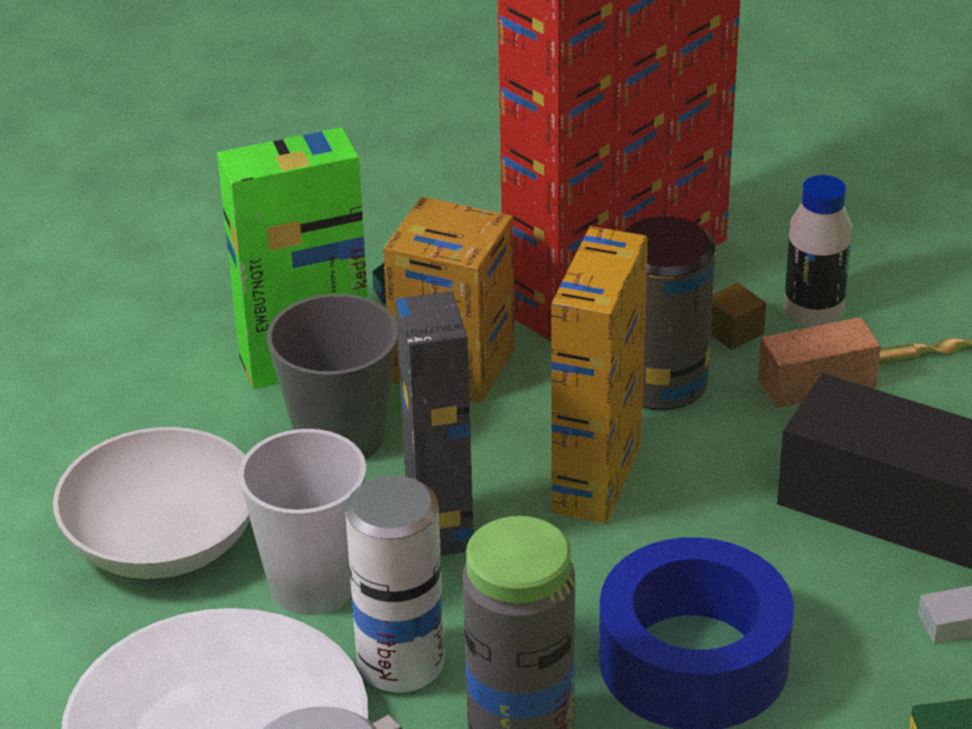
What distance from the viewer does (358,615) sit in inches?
53.13

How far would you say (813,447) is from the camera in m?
1.46

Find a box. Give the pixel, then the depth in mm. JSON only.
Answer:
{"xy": [816, 356], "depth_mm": 1562}

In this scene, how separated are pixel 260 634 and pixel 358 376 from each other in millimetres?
187

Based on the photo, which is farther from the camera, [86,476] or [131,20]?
[131,20]

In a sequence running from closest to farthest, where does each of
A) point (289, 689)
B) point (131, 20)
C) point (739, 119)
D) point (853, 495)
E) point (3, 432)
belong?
point (289, 689), point (853, 495), point (3, 432), point (739, 119), point (131, 20)

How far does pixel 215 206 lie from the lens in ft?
5.84

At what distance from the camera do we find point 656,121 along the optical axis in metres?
1.60

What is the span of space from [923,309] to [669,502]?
282 mm

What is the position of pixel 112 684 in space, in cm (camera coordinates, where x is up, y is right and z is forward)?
(-19.0, -22.2, 136.6)

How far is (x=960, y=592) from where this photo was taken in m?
1.41

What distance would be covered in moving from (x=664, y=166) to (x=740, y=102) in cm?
27.6

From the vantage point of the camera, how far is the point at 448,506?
1.44m

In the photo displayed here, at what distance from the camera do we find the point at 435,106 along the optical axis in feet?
6.19

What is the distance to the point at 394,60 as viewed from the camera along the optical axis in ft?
6.38

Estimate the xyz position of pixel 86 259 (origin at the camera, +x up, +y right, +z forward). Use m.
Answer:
(0.079, -0.300, 1.730)

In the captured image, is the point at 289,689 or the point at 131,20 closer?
the point at 289,689

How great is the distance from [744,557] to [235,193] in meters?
0.41
